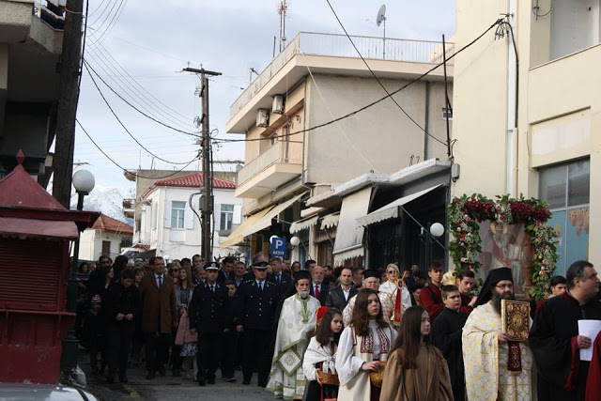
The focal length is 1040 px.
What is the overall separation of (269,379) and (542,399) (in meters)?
6.42

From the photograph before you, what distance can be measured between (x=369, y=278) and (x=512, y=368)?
351cm

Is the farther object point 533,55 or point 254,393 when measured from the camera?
point 533,55

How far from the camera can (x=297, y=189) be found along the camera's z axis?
116 ft

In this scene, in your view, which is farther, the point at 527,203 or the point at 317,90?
the point at 317,90

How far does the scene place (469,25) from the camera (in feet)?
71.9

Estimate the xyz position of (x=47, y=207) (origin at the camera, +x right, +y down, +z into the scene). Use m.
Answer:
(-3.43, 0.09, 14.10)

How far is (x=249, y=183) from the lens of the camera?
39438mm

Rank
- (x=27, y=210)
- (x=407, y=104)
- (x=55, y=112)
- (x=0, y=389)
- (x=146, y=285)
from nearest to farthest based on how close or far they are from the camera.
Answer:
1. (x=0, y=389)
2. (x=27, y=210)
3. (x=146, y=285)
4. (x=55, y=112)
5. (x=407, y=104)

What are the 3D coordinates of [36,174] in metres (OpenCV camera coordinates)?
(-6.35, -0.63, 25.02)

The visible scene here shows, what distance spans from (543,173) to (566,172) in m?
0.76

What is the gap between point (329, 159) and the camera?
110ft

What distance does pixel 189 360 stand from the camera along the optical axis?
18.2m

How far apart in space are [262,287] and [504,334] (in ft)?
24.1

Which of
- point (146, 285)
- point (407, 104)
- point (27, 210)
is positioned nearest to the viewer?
point (27, 210)

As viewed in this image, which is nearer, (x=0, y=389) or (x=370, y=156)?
(x=0, y=389)

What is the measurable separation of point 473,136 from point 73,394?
17108 mm

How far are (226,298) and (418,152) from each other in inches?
669

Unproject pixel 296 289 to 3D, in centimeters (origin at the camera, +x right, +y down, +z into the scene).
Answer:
(-6, 134, 1569)

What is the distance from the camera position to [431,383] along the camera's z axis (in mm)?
9039

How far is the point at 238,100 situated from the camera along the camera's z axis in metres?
43.6

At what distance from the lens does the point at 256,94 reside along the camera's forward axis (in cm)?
3900

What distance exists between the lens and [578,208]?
17859mm
